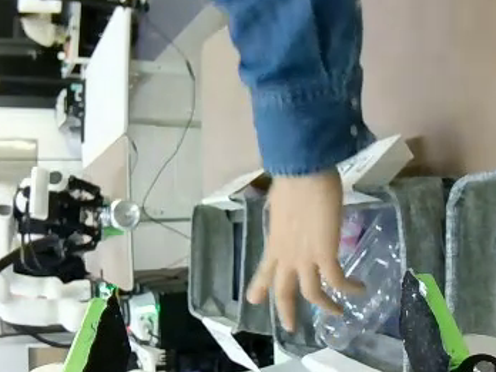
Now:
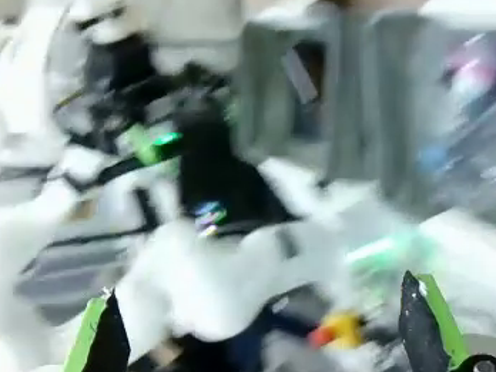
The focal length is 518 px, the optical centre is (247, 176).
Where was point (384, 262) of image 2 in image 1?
out of view
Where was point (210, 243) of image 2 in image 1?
out of view
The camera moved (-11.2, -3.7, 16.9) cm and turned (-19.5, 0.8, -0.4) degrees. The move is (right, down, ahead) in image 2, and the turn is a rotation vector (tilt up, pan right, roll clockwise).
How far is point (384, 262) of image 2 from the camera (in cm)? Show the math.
Same point in image 1: out of view, so can't triangulate
Depth ~ 67.5 cm
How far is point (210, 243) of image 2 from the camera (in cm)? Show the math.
Same point in image 1: out of view, so can't triangulate
Depth ~ 79.0 cm
